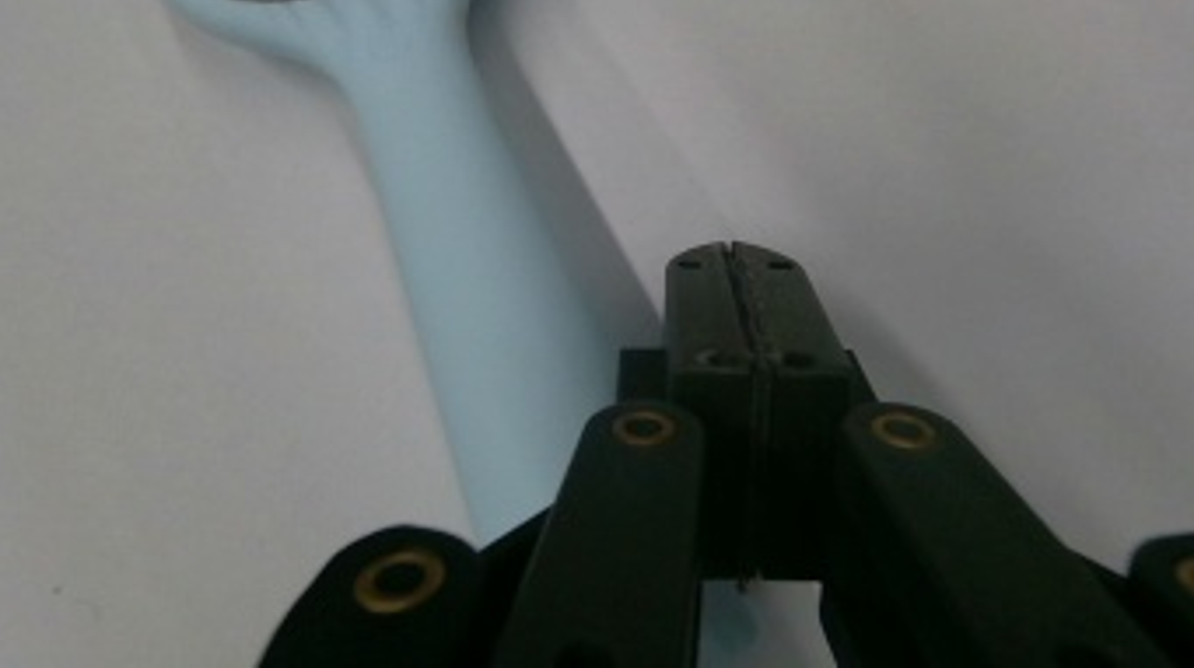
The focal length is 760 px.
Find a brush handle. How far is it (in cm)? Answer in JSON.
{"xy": [519, 354], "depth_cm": 9.3}
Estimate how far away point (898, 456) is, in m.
0.065
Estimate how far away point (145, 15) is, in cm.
14.6
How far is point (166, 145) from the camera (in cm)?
13.8
